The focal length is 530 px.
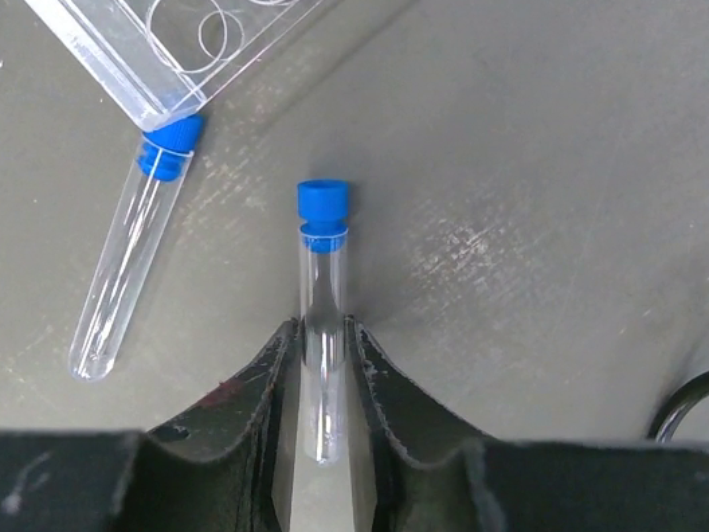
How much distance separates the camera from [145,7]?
0.395 ft

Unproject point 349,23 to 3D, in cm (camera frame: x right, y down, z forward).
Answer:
(-0.1, -5.8, 12.4)

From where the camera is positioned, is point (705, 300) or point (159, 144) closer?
point (159, 144)

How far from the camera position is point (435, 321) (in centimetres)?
15.3

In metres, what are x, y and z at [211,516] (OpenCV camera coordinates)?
(-0.013, 0.023, 0.048)

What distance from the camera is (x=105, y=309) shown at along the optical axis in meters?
0.150

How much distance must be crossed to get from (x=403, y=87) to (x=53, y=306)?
11.7cm

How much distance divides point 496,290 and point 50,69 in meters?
0.130

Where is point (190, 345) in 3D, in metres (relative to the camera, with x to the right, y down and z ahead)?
(-0.049, 0.024, 0.155)

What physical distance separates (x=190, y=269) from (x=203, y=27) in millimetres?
63

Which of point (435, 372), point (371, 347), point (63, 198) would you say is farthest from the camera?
point (435, 372)

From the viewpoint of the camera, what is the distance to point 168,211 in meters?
0.139

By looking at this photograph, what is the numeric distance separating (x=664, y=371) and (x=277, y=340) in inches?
4.66

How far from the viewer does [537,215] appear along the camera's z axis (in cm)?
14.2

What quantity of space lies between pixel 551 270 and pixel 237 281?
8.8cm

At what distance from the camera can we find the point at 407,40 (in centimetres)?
12.5

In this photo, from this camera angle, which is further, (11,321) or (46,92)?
(11,321)

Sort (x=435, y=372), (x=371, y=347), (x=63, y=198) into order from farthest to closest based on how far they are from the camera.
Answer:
(x=435, y=372) → (x=63, y=198) → (x=371, y=347)

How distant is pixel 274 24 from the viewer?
0.123 m

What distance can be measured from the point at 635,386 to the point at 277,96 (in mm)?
135

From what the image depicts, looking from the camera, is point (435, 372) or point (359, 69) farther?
point (435, 372)

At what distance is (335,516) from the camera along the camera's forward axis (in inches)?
7.13

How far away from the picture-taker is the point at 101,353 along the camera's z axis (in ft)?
0.510
